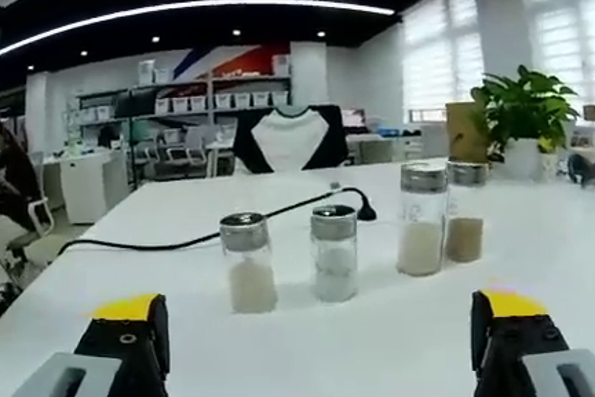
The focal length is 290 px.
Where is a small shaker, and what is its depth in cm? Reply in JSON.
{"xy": [332, 224], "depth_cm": 25.6}
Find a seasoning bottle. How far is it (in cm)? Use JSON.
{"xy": [244, 233], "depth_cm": 23.3}
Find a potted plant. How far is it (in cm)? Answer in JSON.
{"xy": [528, 110], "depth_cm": 70.8}
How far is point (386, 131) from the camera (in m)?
3.497
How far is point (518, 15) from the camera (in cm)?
200.8
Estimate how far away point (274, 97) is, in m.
4.853
